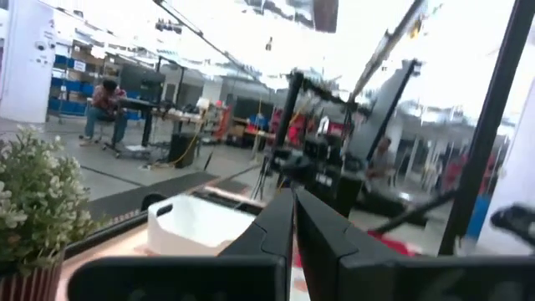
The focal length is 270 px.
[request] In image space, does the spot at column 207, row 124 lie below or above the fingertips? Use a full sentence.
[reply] In the image, the spot at column 207, row 124 is above the fingertips.
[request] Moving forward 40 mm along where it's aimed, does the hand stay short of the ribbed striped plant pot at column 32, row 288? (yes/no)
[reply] yes
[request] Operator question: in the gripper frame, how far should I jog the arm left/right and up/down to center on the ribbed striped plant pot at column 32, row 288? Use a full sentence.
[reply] To center the ribbed striped plant pot at column 32, row 288 on the tool axis, the gripper moves 226 mm to the left and 143 mm down.
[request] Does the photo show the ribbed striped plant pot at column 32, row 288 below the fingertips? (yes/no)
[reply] Yes.
